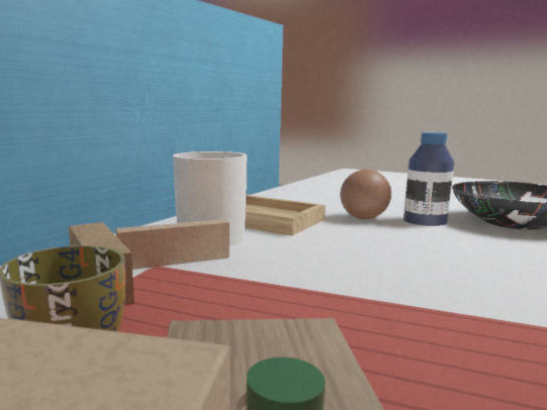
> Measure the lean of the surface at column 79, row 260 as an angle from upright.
1 degree
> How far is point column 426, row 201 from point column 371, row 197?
2.7 inches
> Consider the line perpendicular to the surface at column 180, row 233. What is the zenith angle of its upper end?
90 degrees
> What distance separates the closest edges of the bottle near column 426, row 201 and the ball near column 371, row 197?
0.7 inches
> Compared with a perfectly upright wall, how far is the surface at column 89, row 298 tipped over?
2 degrees
